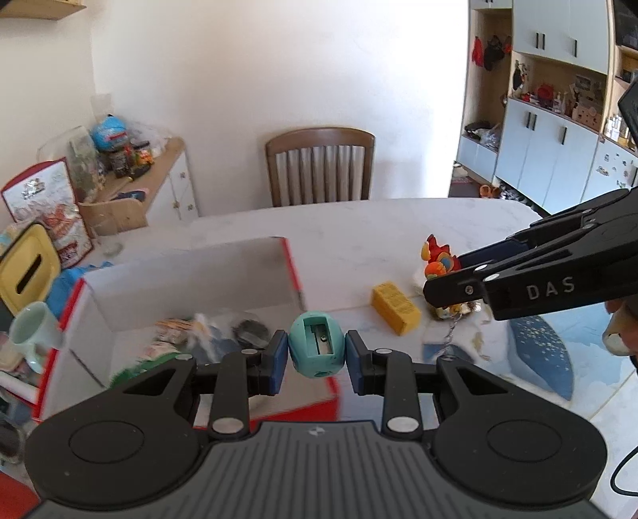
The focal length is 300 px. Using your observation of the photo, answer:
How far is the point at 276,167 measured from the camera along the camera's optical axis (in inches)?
44.60

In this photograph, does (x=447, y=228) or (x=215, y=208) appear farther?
(x=215, y=208)

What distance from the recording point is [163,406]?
2.44 inches

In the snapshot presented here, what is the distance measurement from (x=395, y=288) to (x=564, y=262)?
0.318m

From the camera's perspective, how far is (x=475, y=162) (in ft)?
8.578

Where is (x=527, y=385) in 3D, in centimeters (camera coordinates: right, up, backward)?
(27.0, -15.2, -28.8)

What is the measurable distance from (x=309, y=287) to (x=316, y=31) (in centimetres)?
103.9

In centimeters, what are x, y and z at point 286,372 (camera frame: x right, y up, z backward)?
(-3.3, -12.1, -32.6)

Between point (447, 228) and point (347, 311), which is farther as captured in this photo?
point (447, 228)

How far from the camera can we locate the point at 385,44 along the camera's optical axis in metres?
0.966

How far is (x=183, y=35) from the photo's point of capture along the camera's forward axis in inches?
30.89

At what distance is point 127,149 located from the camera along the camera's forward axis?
2.623 feet

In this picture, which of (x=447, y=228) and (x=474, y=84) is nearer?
(x=447, y=228)

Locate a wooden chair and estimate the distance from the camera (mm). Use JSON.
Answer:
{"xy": [321, 167], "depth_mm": 1213}

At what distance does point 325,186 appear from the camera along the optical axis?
1.262 m

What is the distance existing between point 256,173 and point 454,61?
3.519ft

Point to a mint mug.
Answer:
[34,331]

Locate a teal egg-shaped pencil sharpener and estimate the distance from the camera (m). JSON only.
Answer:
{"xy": [317, 349], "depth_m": 0.140}

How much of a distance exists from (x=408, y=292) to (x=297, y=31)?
1.059m

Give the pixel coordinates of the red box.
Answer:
(291, 276)

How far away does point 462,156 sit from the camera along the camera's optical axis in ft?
9.153

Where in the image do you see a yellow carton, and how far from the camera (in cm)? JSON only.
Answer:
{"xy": [395, 308], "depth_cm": 36.6}
